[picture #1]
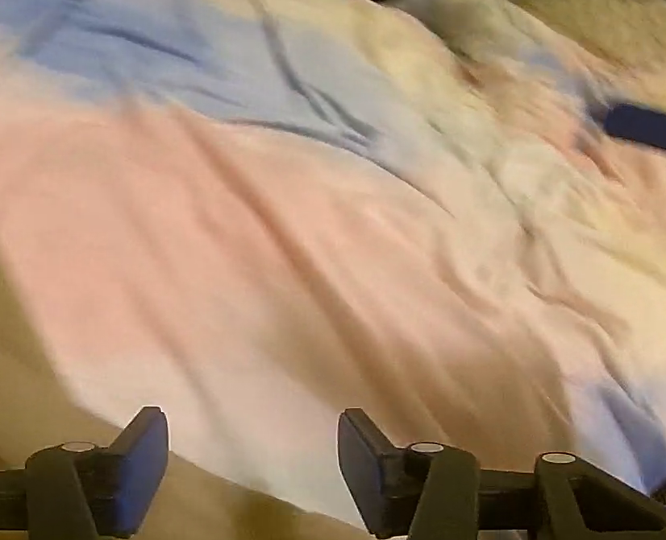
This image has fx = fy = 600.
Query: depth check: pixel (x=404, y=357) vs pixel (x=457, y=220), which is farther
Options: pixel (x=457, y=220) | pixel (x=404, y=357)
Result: pixel (x=457, y=220)
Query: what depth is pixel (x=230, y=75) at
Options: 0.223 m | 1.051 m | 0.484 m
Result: 0.484 m
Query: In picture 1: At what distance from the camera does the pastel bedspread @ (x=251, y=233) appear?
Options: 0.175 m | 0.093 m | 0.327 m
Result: 0.327 m
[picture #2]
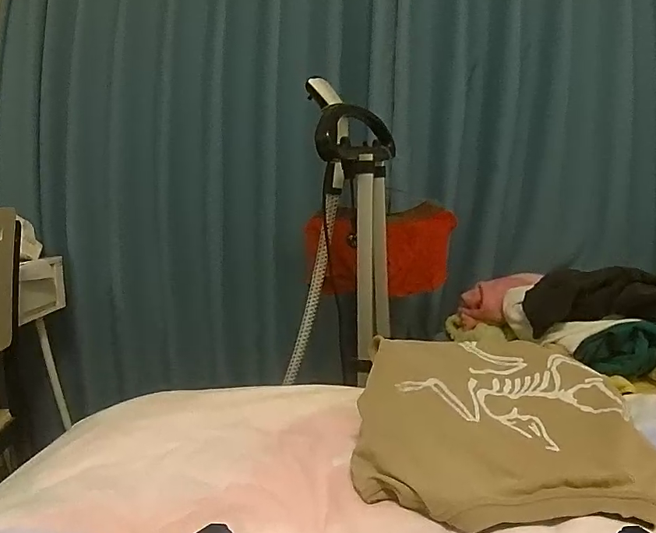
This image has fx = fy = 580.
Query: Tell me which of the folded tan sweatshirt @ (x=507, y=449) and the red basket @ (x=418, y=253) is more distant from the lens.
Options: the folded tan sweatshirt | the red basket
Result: the red basket
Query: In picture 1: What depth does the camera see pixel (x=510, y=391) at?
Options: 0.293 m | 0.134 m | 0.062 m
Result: 0.293 m
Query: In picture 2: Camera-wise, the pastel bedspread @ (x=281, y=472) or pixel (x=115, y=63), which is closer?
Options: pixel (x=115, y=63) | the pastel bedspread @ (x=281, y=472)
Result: the pastel bedspread @ (x=281, y=472)
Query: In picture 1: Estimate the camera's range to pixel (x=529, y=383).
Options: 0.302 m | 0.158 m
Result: 0.302 m
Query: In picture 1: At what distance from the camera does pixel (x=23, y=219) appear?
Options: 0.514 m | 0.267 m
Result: 0.267 m
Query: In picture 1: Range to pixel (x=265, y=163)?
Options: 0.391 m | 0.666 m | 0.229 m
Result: 0.391 m
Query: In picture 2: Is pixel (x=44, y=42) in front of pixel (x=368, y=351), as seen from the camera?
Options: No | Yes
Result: No
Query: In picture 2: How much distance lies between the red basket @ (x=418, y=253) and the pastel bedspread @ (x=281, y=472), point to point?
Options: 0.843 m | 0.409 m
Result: 0.843 m
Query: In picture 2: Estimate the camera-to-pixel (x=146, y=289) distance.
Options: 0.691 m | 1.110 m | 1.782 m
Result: 1.782 m
